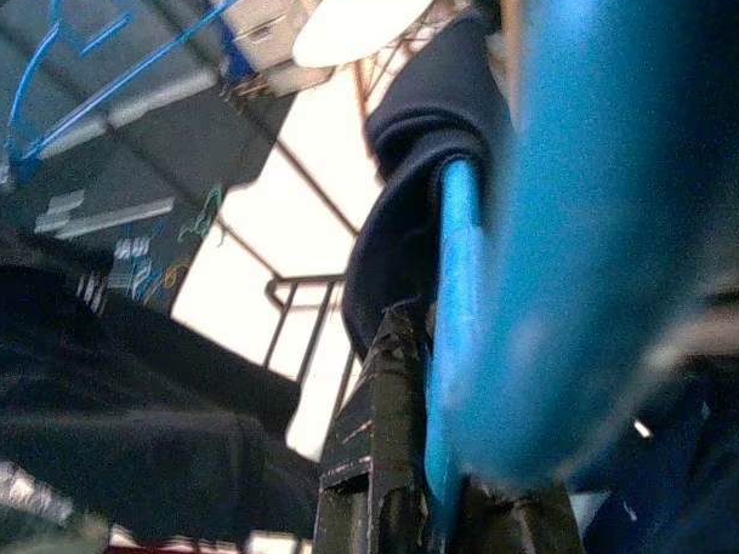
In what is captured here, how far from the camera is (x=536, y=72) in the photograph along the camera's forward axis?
0.190ft

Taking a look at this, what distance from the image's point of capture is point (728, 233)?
6.0cm

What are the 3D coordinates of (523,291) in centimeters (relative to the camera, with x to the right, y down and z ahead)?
(2.0, 0.2, 6.3)

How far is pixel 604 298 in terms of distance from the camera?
5.9 cm

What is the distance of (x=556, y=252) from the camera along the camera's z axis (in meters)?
0.060

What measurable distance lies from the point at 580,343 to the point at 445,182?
50 millimetres

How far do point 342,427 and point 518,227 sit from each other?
0.126ft

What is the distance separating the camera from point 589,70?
55 mm

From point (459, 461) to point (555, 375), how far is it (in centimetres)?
1.9

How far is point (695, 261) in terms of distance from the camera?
0.196 feet

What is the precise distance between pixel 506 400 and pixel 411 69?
0.327 ft

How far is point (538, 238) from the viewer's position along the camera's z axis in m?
0.061

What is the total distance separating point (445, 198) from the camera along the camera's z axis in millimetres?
98

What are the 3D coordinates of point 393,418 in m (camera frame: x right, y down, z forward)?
(0.003, 0.020, 0.069)
